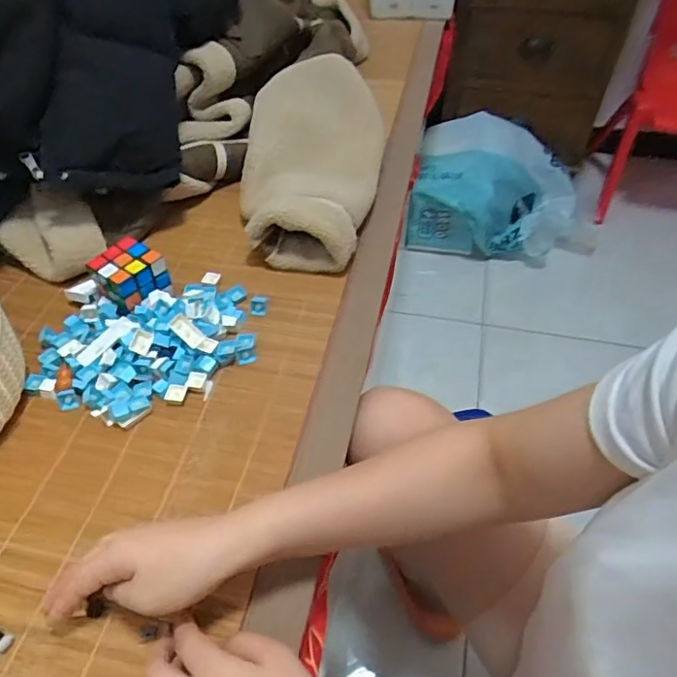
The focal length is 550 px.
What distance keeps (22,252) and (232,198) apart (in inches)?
10.83

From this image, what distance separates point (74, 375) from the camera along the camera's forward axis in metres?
0.56

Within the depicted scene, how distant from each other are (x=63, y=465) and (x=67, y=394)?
0.07m

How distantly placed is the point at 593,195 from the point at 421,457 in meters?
1.41

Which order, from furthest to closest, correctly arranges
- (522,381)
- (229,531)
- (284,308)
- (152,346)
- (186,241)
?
1. (522,381)
2. (186,241)
3. (284,308)
4. (152,346)
5. (229,531)

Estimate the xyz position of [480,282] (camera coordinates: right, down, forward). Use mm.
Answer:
(349, -137, 1350)

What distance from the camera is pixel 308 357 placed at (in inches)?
22.86

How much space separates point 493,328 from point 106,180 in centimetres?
88.3

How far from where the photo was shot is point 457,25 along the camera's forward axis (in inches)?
50.14

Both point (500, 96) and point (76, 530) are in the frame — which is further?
point (500, 96)

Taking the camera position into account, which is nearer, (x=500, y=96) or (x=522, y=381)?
(x=522, y=381)

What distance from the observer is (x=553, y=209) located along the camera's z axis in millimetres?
1485

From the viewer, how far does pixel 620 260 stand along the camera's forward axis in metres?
1.40

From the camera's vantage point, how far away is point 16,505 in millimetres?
479

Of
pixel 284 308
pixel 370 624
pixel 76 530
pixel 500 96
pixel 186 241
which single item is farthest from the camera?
pixel 500 96

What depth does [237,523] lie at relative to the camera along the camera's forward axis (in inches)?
14.96

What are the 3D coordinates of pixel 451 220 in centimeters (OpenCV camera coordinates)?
(27.3, -28.5, 133.2)

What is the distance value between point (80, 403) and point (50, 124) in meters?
0.33

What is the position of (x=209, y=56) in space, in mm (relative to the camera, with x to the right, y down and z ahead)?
(-184, -404, 790)

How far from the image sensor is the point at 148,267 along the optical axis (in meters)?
0.59

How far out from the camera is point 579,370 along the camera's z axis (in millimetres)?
1236

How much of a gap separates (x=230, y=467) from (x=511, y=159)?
1.22 metres

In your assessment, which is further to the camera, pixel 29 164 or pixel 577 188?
pixel 577 188
